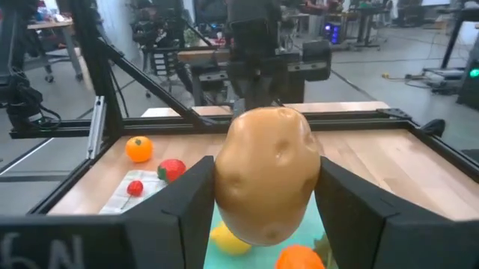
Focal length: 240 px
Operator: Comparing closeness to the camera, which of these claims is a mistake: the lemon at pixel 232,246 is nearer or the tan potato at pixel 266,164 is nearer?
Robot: The lemon is nearer
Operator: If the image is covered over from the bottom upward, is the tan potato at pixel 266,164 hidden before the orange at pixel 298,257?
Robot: No
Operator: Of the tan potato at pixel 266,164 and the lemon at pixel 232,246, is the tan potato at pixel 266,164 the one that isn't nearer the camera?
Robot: No
